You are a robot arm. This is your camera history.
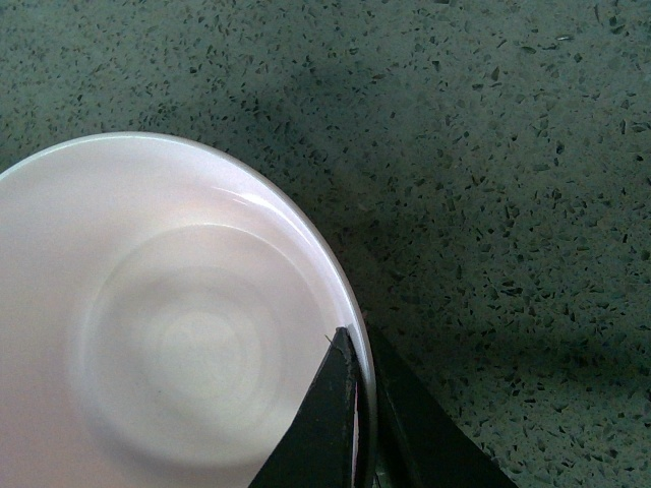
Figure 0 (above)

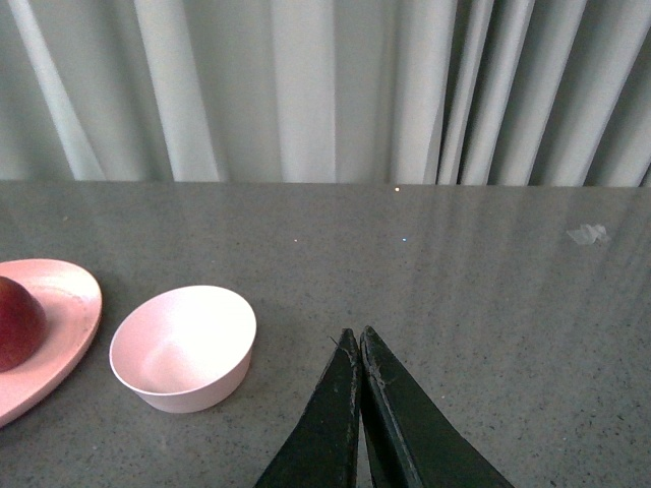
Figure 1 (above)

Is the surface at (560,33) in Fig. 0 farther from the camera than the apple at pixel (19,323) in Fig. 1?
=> no
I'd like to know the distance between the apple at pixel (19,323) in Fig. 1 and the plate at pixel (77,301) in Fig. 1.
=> 8.0 centimetres
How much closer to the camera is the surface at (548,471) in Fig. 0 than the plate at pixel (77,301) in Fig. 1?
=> 32.7 centimetres
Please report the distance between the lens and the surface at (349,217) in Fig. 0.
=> 12.7 centimetres
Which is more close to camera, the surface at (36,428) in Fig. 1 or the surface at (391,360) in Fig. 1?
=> the surface at (391,360) in Fig. 1
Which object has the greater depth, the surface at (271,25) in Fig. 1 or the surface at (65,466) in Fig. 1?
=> the surface at (271,25) in Fig. 1
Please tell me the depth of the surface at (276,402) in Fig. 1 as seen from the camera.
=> 33.7 centimetres
